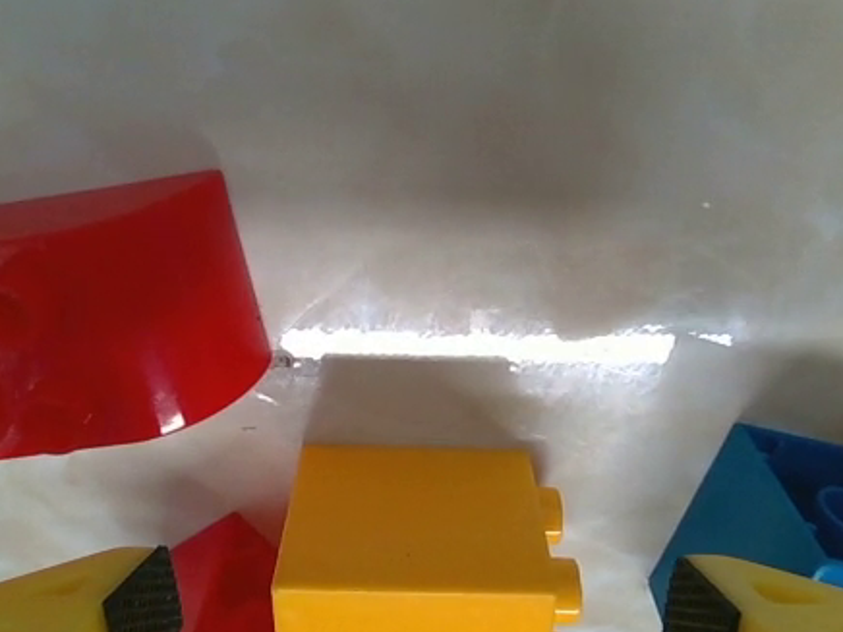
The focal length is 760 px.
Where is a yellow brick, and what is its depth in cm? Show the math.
Location: (414, 584)
Endpoints: (271, 590), (579, 596)
Apparent size = √((579 - 271)² + (596 - 590)²) = 308 px
True size ≈ 4.2 cm
Depth = focal length · true size / apparent size = 760 · 4.2 / 308 = 10.4 cm
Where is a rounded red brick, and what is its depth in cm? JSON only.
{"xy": [45, 316], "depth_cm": 9.5}
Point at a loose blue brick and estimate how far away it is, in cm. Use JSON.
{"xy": [826, 518], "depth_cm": 10.6}
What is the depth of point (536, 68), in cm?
10.1
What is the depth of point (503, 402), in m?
0.12
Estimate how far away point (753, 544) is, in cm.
11.4
